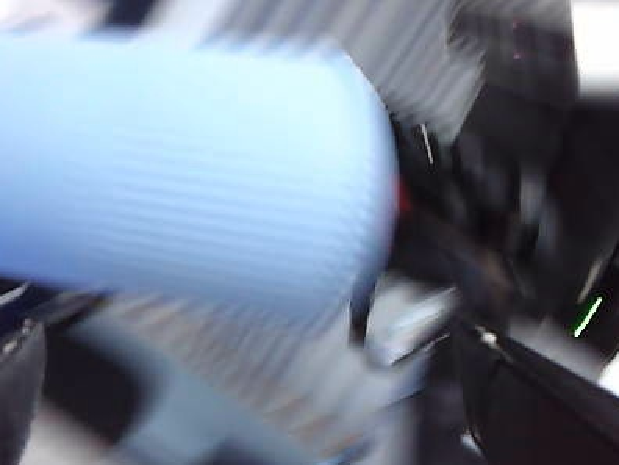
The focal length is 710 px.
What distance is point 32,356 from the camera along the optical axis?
0.399 ft

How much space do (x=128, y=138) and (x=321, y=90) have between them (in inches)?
2.32

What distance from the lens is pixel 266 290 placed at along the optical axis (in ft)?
0.67

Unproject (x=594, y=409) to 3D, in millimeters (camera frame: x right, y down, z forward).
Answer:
(38, 23, 99)

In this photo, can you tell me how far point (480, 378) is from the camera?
0.12 m

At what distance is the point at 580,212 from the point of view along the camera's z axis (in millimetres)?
297

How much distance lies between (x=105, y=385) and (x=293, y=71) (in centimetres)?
160.6

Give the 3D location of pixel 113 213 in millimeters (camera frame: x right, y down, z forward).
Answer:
(-56, -5, 199)

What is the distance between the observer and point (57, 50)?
0.681 ft

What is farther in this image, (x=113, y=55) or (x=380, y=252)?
(x=380, y=252)

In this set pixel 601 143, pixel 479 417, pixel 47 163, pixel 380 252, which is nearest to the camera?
pixel 479 417

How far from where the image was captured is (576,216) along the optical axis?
0.978 ft

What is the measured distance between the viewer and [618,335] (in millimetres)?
327

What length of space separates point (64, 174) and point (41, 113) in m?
0.02

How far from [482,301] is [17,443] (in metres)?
0.23

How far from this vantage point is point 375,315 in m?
0.32

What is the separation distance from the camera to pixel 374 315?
0.32m

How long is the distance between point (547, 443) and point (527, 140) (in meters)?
0.22

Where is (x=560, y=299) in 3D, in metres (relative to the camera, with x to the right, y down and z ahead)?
(0.103, 0.027, 0.306)

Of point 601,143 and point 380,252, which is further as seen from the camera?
point 601,143

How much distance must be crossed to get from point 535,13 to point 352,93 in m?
0.12

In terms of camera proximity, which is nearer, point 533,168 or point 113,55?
point 113,55

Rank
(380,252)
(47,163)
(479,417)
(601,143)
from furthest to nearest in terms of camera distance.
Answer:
(601,143), (380,252), (47,163), (479,417)
